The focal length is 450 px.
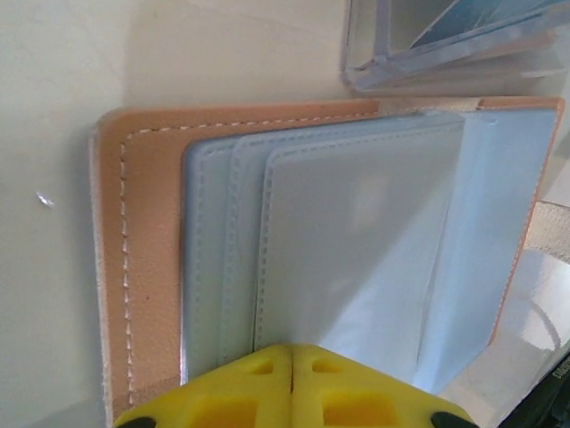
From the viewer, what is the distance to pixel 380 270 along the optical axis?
0.105m

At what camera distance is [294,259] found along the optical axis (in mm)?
85

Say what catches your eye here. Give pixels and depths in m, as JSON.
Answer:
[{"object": "tan leather-like bifold card holder", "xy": [113, 259], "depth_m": 0.067}]

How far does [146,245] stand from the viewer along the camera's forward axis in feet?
0.226

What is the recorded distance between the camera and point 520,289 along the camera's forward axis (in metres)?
0.215

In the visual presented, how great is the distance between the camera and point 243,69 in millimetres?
74

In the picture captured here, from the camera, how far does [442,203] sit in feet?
0.376

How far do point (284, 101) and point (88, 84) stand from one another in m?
0.035

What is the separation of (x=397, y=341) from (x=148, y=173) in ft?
0.285

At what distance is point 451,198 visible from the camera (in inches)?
4.63

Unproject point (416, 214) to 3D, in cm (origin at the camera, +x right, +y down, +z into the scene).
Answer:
(3.2, 0.0, 10.8)

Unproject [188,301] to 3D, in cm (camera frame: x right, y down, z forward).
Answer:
(-1.6, 1.5, 7.5)

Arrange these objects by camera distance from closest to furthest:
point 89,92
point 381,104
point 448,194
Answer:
point 89,92 → point 381,104 → point 448,194

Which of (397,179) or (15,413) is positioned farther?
(397,179)

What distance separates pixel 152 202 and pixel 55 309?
0.073 feet

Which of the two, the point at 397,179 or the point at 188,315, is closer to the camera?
the point at 188,315

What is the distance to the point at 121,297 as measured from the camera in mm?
70
